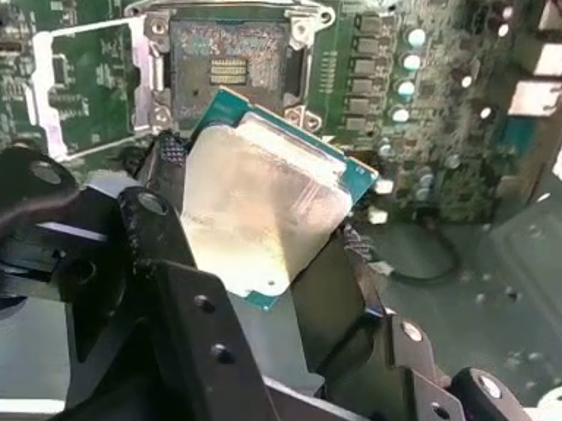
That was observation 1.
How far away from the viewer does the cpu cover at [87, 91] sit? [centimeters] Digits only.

30.1

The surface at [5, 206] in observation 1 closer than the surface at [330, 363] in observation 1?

Yes

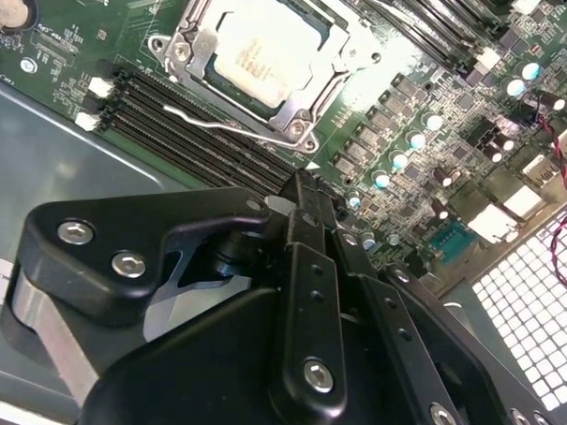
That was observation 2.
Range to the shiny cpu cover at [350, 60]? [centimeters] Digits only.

18.3

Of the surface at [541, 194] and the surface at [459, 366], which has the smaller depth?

surface at [459, 366]

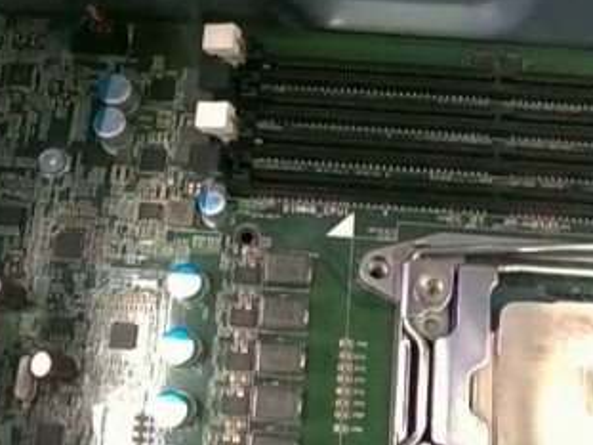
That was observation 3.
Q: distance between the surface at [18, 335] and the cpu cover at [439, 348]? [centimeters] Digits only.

9.8

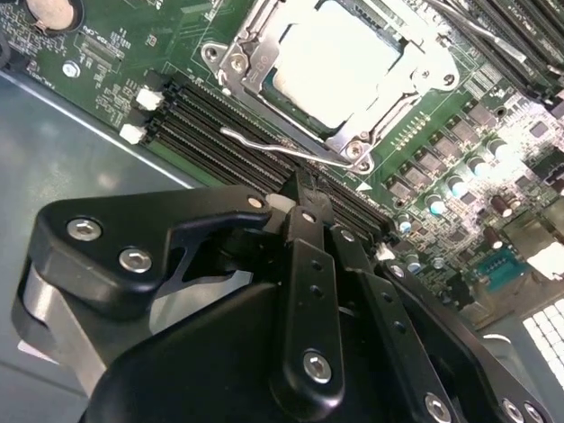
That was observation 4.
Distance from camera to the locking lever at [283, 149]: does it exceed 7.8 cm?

Yes

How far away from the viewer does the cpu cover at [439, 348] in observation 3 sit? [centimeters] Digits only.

17.0

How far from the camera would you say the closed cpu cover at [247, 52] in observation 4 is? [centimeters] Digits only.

15.7

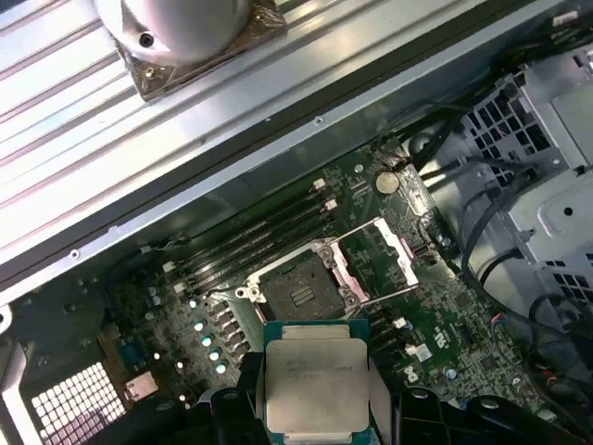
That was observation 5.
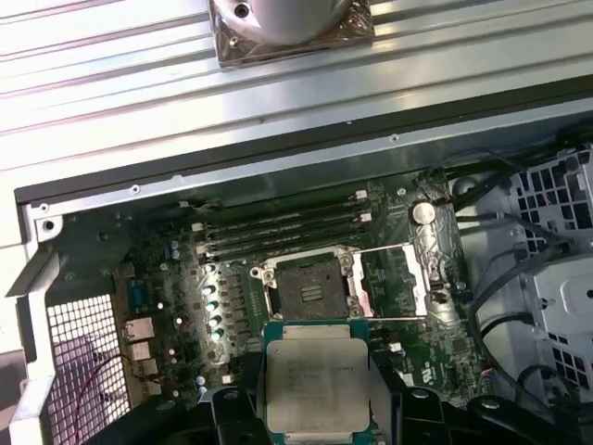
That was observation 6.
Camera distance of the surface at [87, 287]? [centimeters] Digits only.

27.0

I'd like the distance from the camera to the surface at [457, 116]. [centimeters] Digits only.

19.0

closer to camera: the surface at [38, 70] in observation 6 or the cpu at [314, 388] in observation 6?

cpu at [314, 388] in observation 6

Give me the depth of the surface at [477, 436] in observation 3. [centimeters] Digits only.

16.4

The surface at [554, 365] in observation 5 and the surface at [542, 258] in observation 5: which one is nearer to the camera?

surface at [542, 258] in observation 5

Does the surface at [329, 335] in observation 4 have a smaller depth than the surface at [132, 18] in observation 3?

Yes

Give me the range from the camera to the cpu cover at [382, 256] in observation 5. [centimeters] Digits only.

32.5

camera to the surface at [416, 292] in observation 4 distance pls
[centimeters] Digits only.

11.0

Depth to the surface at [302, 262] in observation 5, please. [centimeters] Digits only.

32.1

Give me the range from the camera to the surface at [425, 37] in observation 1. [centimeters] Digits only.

29.9

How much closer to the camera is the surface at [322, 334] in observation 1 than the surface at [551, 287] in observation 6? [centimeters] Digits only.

11.5

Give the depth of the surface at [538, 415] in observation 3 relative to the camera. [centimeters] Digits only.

16.4

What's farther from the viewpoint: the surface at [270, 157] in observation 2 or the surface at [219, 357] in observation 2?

surface at [270, 157] in observation 2

